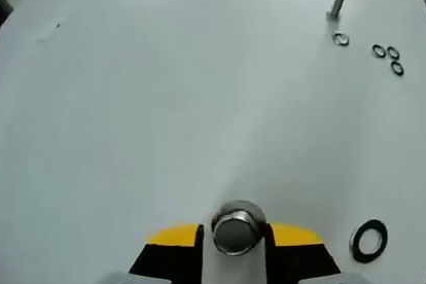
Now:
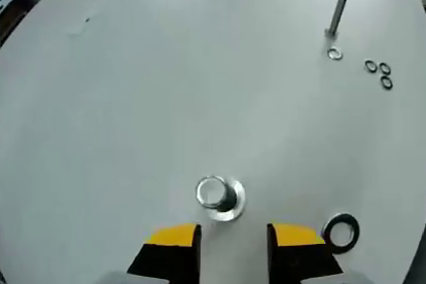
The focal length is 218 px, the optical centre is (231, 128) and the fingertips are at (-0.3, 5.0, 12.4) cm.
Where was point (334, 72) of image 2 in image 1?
[341, 59]
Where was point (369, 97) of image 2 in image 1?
[379, 84]
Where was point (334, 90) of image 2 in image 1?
[343, 80]
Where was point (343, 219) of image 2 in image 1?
[371, 225]
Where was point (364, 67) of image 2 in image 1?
[372, 52]
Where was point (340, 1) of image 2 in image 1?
out of view
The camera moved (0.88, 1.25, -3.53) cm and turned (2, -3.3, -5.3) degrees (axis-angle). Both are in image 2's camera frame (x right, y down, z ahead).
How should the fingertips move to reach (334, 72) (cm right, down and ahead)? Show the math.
Same point in image 1: (341, 59)
Lens distortion: too large to triangulate
Estimated depth ≈ 21.6 cm
Right of the camera ≈ 11.4 cm
Down from the camera ≈ -6.1 cm
Offset = (right, down, depth) − fingertips = (11.4, -6.1, 21.6) − (-0.3, 5.0, 12.4) = (11.7, -11.1, 9.2) cm
Is that point where the fingertips would close? no
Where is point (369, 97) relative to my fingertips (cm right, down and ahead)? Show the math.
Same point in image 1: (379, 84)
Lens distortion: too large to triangulate
Estimated depth ≈ 20.1 cm
Right of the camera ≈ 15.0 cm
Down from the camera ≈ -3.4 cm
Offset = (right, down, depth) − fingertips = (15.0, -3.4, 20.1) − (-0.3, 5.0, 12.4) = (15.3, -8.4, 7.7) cm
Is that point where the fingertips would close? no
